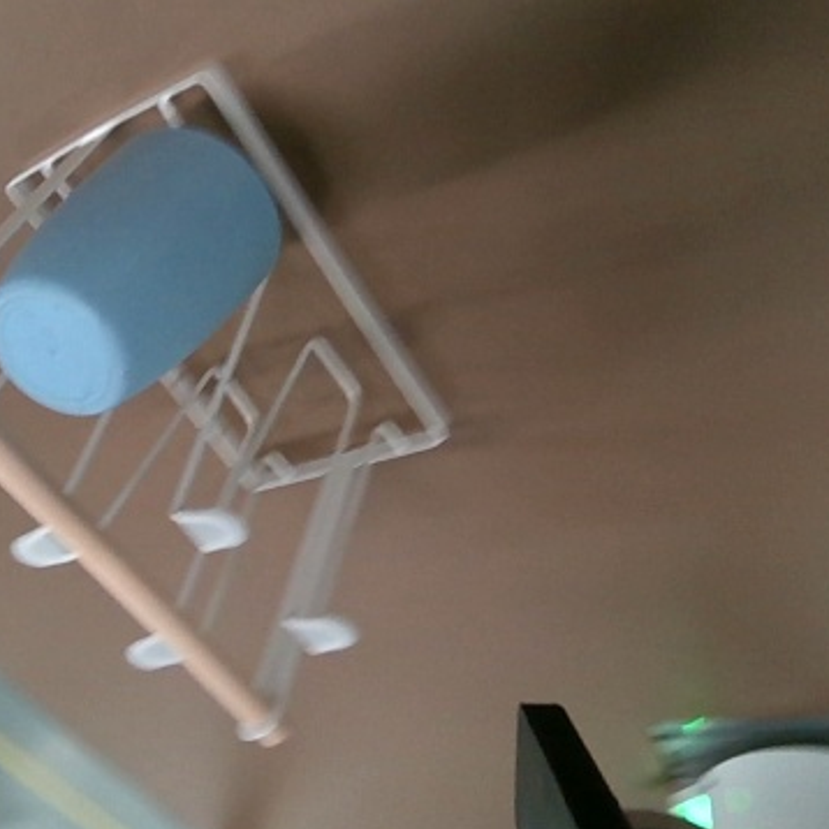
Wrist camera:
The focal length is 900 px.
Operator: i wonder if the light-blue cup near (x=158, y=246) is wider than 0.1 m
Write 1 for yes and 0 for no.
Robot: 0
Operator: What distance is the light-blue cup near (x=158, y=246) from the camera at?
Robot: About 31.3 cm.
